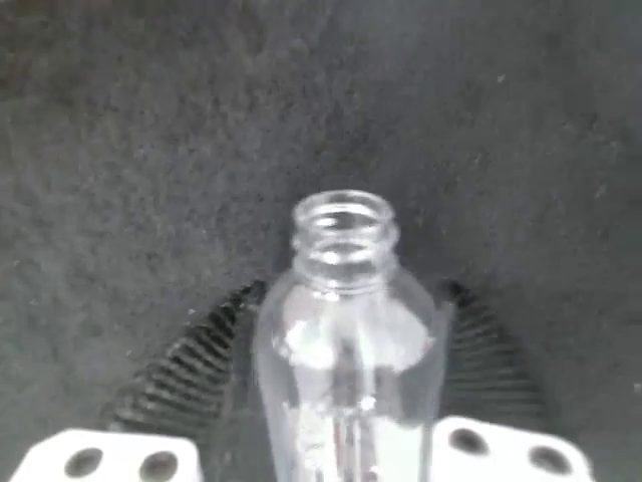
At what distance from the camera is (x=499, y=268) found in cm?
12.6

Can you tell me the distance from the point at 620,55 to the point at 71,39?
0.430 feet

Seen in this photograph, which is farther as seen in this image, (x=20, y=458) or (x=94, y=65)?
(x=20, y=458)

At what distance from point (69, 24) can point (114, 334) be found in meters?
0.082

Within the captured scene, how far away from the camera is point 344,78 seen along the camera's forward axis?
0.109 metres

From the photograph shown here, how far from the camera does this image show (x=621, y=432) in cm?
14.8

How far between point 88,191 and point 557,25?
0.401ft

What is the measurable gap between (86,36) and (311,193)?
0.064 meters

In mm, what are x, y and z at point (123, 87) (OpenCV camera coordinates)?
(-46, -36, 109)

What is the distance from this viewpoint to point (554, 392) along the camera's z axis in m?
0.141

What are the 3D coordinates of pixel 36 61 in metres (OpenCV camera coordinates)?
(-0.066, -0.041, 0.107)

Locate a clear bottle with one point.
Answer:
[343, 302]

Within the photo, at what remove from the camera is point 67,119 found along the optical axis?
0.364 feet

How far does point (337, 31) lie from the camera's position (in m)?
0.106

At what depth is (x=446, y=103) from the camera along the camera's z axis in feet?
0.365

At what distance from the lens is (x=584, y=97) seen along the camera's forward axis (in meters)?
0.113
